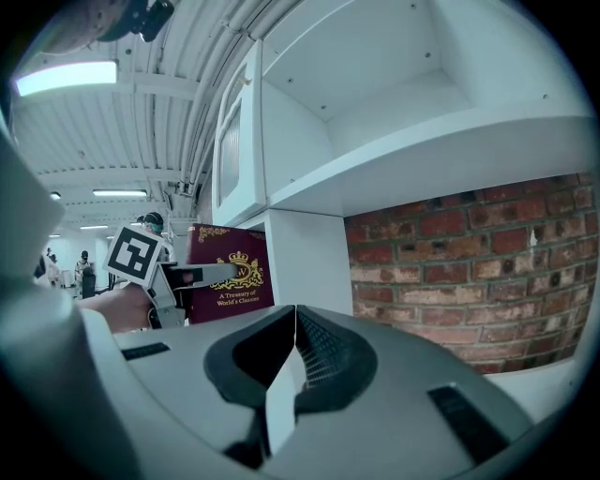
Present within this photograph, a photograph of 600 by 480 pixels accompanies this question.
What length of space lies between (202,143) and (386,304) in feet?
7.150

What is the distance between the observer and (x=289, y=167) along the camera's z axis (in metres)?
0.232

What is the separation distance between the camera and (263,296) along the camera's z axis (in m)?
0.256

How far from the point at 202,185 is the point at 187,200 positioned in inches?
28.86

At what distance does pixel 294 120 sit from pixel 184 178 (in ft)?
8.767

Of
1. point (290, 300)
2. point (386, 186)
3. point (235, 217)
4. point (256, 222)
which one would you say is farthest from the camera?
point (235, 217)

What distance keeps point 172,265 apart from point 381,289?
0.468 metres

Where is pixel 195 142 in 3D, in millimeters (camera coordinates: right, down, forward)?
(-1547, -1439, 1595)

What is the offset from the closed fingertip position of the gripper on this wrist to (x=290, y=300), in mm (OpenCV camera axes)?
(-7, 41, 97)

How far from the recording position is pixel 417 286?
0.952ft

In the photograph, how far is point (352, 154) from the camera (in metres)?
0.104

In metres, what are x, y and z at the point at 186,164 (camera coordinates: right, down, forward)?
(-1.663, -1.086, 1.621)

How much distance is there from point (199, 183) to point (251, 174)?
3.126 meters

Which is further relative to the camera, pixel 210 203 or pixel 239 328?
pixel 210 203

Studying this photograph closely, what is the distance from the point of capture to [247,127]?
0.201 metres

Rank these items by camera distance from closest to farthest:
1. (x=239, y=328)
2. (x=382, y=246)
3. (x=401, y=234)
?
(x=239, y=328), (x=401, y=234), (x=382, y=246)

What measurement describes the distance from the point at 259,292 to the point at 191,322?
0.128 meters

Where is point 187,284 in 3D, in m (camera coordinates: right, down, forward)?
(-0.157, 0.065, 0.164)

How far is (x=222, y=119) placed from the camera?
373mm

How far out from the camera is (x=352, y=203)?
0.767ft

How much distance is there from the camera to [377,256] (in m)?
0.366

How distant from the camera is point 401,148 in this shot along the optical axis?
7.8cm

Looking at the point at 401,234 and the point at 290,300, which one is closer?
the point at 290,300

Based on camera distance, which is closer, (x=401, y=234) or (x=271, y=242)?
(x=271, y=242)

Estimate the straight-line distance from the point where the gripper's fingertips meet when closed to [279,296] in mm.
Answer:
93

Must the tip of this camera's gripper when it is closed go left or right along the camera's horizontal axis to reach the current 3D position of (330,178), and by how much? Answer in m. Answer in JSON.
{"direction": "right", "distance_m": 0.036}

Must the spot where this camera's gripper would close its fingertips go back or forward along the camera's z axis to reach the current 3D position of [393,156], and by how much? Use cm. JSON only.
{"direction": "back", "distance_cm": 1.8}
